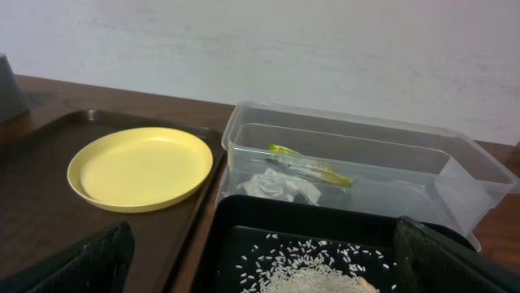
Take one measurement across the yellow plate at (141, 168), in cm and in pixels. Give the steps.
Actual span ≈ 18.0 cm
Edges: (68, 170), (210, 170)
Span in pixels = 210 - 68 = 142 px
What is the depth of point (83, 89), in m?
0.60
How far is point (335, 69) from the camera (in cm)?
54.8
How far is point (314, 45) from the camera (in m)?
0.53
